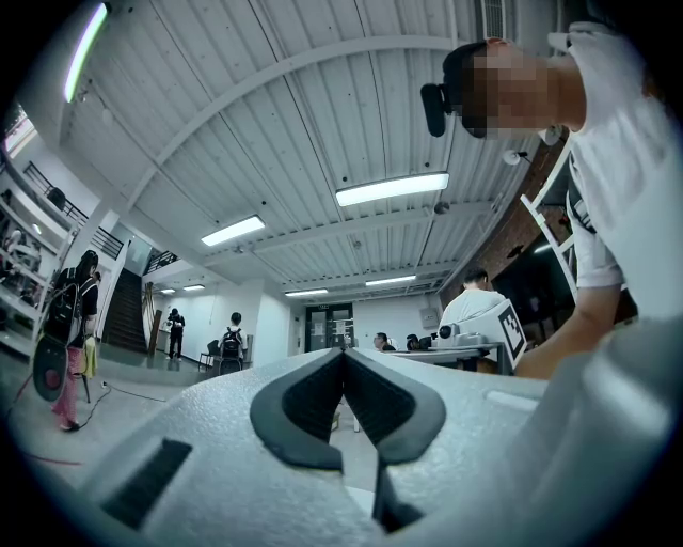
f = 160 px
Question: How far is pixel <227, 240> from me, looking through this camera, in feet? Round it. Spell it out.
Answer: Nine feet.

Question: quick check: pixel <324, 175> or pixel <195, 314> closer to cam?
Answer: Pixel <324, 175>.

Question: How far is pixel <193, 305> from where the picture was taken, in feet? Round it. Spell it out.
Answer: Fourteen feet.

